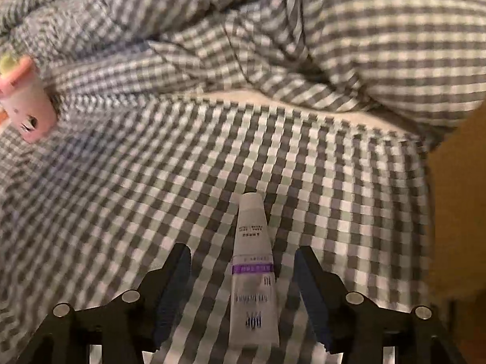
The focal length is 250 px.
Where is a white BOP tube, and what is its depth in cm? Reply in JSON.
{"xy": [253, 297], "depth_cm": 15.9}
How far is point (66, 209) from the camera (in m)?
0.213
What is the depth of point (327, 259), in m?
0.169
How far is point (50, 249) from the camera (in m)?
0.185
